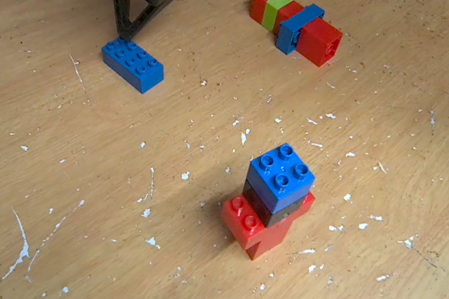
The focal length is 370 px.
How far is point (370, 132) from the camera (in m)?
0.396
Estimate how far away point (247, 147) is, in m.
0.367
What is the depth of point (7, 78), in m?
0.378
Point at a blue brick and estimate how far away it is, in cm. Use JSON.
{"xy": [133, 65], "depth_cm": 38.2}
